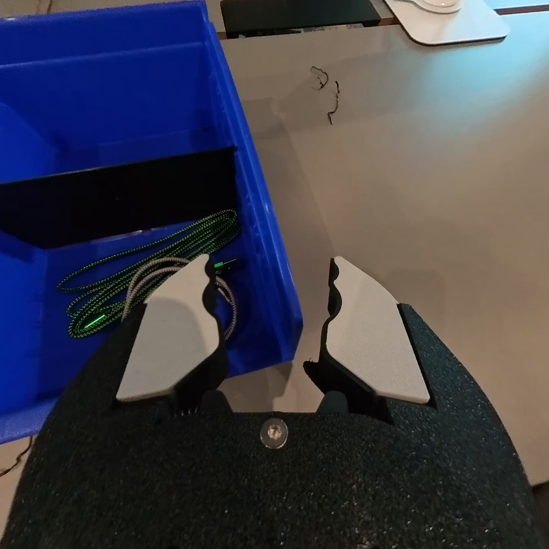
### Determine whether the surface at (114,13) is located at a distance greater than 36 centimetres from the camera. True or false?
false

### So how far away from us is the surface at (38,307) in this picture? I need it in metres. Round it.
0.20 metres

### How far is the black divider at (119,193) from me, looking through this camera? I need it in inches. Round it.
7 inches

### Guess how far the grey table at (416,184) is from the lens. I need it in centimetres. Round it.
26 centimetres

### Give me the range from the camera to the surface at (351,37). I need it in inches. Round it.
14 inches

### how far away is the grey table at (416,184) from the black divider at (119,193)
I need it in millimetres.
294 millimetres

